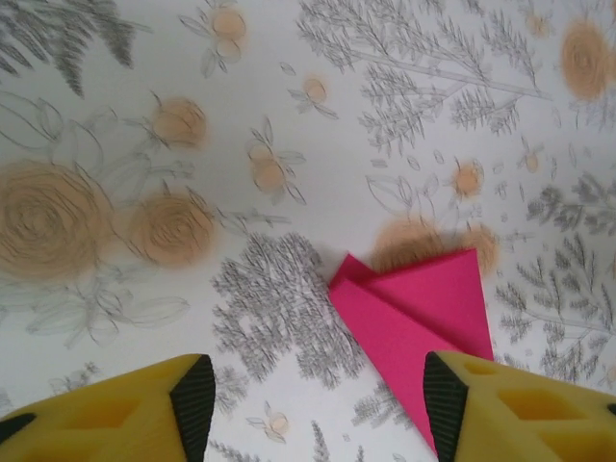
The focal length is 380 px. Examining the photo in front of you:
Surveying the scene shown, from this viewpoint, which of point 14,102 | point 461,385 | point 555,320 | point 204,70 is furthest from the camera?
point 555,320

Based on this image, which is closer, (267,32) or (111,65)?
(111,65)

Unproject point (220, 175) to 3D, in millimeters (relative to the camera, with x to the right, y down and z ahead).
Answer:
(-35, -22, 146)

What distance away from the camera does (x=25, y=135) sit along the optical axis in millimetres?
122

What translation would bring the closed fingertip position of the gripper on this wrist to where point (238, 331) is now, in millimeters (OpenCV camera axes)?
(-31, 5, 55)

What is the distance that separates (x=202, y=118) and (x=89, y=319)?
0.271 ft

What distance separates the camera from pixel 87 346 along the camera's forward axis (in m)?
0.13

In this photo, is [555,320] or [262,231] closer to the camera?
[262,231]

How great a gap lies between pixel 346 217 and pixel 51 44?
12.4 cm

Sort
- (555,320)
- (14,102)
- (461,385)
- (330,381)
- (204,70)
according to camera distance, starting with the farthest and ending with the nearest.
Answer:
(555,320) → (330,381) → (204,70) → (14,102) → (461,385)

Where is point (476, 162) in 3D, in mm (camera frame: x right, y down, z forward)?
(86, -36, 193)

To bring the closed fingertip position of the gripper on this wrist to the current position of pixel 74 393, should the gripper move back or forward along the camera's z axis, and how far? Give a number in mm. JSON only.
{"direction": "back", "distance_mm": 23}

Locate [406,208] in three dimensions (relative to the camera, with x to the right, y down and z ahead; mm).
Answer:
(45, -11, 177)

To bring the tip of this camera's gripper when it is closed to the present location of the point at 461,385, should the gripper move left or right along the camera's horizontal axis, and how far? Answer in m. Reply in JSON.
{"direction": "right", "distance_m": 0.027}

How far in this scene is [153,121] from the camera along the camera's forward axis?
0.14m

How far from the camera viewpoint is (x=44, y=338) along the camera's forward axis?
0.12 m

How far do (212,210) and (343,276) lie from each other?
0.200ft

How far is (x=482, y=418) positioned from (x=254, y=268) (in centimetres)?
10.3

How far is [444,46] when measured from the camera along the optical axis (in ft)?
0.61

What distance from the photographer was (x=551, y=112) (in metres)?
0.21

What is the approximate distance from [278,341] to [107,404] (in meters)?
0.09

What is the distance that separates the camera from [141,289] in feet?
0.44

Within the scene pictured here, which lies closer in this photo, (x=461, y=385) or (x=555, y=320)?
(x=461, y=385)

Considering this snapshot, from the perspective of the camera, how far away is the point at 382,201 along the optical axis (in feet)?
0.57

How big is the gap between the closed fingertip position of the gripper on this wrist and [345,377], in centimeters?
8.0

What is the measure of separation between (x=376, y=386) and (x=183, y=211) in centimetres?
11.6

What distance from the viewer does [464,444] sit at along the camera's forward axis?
7.1cm
